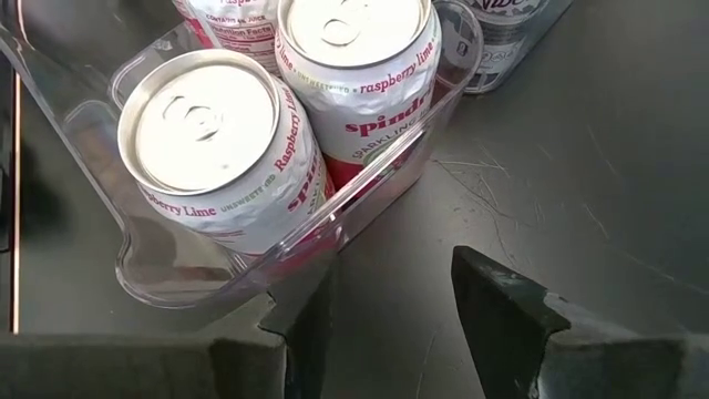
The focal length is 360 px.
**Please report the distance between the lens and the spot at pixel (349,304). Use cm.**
about 22.0 cm

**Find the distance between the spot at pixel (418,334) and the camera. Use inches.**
about 8.3 in

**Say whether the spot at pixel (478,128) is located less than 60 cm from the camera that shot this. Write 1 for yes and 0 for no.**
1

